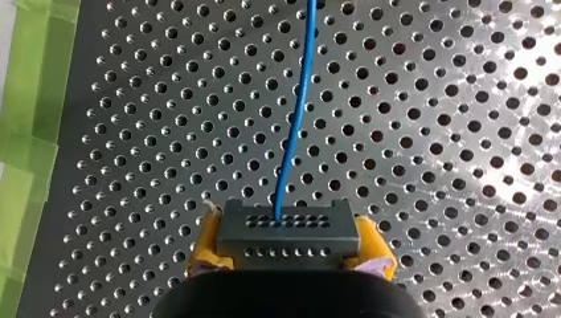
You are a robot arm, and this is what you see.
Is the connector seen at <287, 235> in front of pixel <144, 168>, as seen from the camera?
yep
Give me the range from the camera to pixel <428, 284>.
about 27.9 cm
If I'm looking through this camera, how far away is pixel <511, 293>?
about 27.3 cm
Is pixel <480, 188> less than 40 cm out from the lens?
yep
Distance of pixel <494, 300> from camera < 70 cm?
yep
